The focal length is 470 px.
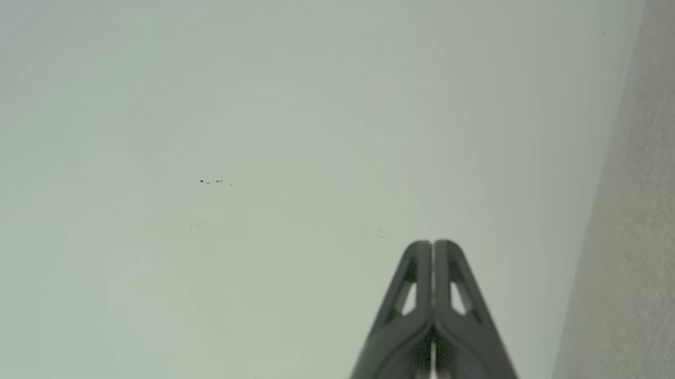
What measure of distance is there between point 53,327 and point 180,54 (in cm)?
46.9

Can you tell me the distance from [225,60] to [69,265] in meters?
0.371

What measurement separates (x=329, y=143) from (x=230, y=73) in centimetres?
12.7

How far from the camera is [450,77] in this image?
0.498 meters

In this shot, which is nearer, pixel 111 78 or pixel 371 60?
pixel 371 60

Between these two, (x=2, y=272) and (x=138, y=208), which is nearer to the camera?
(x=138, y=208)

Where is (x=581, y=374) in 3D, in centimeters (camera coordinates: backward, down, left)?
(-35.9, 16.1, -20.9)

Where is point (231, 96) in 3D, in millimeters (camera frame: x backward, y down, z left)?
(-548, -101, 113)

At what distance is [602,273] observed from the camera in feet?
1.048

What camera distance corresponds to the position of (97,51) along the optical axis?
0.556 meters

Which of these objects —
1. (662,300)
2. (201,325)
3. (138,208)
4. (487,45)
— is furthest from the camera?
(201,325)

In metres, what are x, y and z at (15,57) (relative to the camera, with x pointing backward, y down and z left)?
(-0.577, -0.142, 0.345)

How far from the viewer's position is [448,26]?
48.0 centimetres

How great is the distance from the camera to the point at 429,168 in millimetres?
540

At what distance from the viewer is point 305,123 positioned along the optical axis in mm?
546

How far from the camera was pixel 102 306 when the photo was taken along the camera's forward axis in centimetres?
70.9

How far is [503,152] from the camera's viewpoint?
0.523 m

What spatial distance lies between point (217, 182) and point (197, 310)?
206 mm

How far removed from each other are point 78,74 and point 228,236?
23.9cm

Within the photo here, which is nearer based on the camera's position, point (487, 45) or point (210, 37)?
point (487, 45)

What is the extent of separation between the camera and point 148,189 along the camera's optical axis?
61.6cm

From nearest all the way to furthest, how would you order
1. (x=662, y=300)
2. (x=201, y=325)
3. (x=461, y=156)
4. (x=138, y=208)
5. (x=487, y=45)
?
(x=662, y=300) < (x=487, y=45) < (x=461, y=156) < (x=138, y=208) < (x=201, y=325)

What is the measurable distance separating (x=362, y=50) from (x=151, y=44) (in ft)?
0.731
